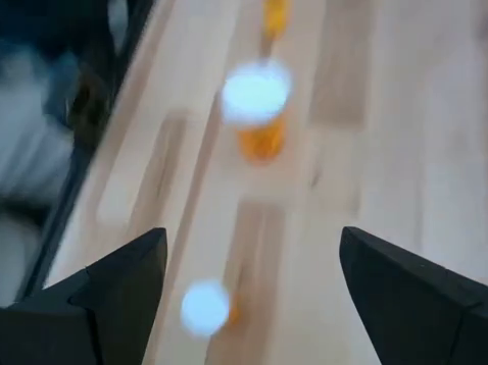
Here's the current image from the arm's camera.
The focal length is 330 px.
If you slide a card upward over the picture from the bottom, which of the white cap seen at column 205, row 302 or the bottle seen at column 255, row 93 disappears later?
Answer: The bottle
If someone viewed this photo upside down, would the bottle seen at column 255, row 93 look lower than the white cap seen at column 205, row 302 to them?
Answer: Yes
